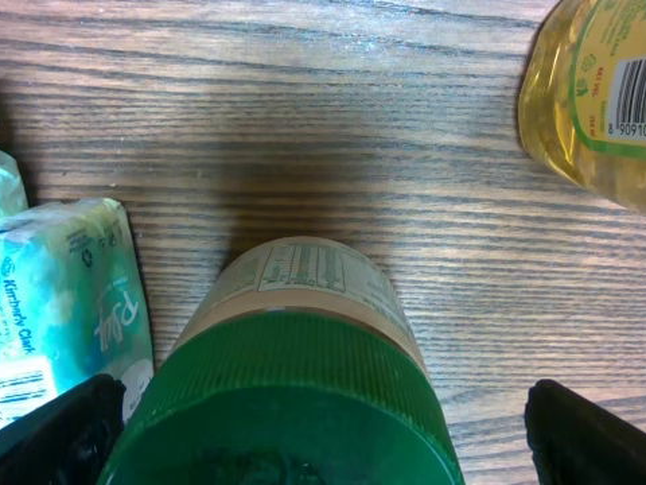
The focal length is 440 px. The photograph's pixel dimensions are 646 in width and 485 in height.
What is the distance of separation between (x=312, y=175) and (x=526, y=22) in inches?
3.15

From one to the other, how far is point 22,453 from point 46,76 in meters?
0.113

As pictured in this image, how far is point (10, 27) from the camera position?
0.130 metres

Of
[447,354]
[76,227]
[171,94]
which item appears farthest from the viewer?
[447,354]

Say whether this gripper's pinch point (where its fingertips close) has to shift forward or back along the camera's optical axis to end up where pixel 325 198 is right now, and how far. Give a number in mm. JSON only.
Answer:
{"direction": "forward", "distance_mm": 49}

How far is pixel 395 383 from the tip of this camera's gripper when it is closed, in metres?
0.025

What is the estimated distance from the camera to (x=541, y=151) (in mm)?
127

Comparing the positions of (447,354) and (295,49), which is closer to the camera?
(295,49)

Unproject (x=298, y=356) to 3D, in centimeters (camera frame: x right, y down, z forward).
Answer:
(-0.4, 1.9, 7.2)

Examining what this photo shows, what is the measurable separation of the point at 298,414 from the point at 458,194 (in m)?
0.102

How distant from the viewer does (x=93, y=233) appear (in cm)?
12.0

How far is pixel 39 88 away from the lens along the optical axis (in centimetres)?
13.4

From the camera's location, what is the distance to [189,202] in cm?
14.4

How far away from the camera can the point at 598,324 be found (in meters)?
0.156

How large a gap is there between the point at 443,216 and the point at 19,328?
0.398 feet

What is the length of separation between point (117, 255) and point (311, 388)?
92 mm

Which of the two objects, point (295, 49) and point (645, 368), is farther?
point (645, 368)

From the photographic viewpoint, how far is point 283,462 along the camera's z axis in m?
0.063

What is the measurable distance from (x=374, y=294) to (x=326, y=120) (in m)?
0.059

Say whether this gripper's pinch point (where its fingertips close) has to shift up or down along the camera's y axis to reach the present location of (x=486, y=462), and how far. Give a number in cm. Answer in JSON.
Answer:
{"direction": "down", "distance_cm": 5.4}

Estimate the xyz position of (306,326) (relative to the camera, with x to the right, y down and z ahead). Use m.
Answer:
(-0.003, 0.016, 0.081)

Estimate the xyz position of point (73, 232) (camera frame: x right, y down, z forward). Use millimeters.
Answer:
(-63, -3, 112)

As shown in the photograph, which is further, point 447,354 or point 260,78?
point 447,354

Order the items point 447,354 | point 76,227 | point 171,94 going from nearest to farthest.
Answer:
1. point 76,227
2. point 171,94
3. point 447,354

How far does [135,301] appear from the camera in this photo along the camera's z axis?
0.143 m

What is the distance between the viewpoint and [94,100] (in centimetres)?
13.5

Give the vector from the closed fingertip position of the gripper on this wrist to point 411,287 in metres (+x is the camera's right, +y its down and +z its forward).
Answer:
(0.028, -0.019, 0.058)
